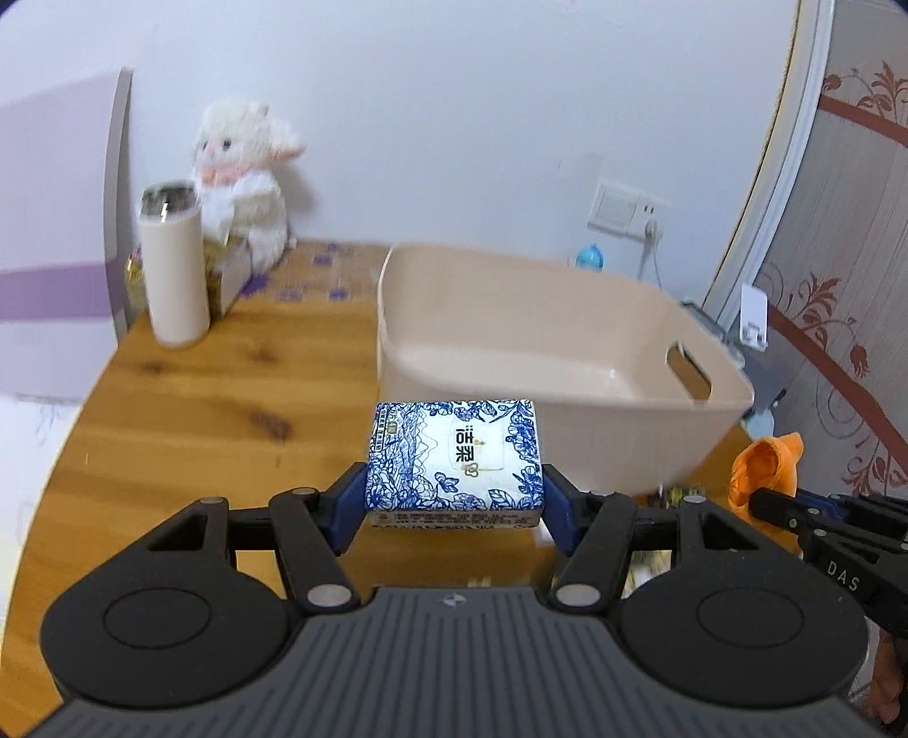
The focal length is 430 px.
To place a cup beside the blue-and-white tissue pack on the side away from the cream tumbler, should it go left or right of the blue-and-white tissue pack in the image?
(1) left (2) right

2

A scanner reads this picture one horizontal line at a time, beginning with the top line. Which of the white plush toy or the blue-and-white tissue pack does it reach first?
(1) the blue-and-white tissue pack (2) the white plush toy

2

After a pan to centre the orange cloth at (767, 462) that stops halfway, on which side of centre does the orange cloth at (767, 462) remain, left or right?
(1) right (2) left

1

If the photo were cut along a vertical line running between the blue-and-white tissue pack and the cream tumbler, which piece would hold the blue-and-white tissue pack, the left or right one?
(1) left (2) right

2

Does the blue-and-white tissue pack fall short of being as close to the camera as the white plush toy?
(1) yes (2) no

2

